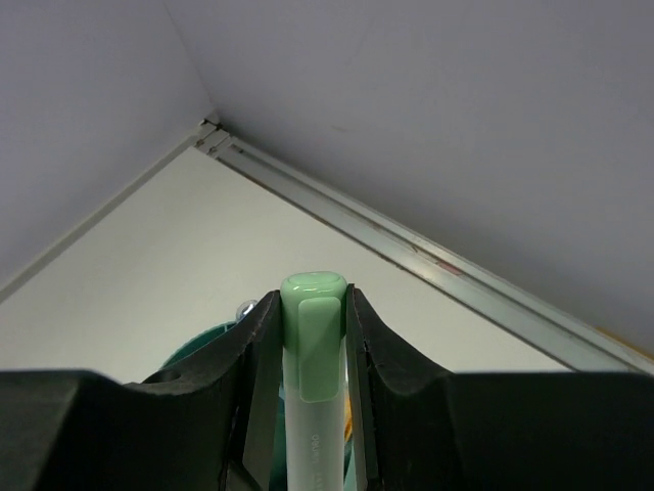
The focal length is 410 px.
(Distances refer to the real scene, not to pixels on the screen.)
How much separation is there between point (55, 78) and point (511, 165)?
1.555ft

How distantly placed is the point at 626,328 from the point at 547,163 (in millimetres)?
182

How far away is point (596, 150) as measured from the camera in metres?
0.257

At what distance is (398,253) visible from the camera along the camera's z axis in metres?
0.429

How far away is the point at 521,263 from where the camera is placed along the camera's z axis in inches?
15.15

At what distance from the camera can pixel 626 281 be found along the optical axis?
12.47 inches

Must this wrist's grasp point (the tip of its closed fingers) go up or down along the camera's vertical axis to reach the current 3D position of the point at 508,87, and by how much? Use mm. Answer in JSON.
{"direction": "up", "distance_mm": 126}

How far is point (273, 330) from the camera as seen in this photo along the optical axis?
4.57 inches

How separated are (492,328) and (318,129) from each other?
276 mm

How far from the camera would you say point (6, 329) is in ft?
1.435

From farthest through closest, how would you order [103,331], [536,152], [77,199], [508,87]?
1. [77,199]
2. [103,331]
3. [536,152]
4. [508,87]

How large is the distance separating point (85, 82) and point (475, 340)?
50.3 centimetres

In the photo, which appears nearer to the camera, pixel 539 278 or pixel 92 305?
pixel 539 278

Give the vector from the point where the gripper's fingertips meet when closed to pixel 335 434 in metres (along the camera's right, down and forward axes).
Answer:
(0.008, 0.053, 0.007)

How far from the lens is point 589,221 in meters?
0.300

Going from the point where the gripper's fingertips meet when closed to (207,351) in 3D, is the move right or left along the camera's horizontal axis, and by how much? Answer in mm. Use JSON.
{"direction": "left", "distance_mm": 23}

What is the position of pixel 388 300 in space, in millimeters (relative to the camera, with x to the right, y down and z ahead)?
(57, 50, 388)

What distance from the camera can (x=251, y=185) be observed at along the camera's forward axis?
1.658 feet

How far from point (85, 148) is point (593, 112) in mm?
529

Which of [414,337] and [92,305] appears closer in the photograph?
[414,337]

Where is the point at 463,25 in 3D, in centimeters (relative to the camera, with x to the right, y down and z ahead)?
(8.6, -14.2, 25.5)

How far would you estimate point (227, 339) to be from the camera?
9.9cm

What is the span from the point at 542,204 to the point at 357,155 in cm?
19.7

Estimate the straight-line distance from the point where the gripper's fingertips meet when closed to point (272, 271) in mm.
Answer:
284

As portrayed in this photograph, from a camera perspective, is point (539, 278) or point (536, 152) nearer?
point (536, 152)

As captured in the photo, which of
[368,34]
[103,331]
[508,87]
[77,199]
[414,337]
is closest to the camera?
[508,87]

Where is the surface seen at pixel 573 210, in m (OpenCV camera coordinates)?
(0.185, -0.029, 0.302)
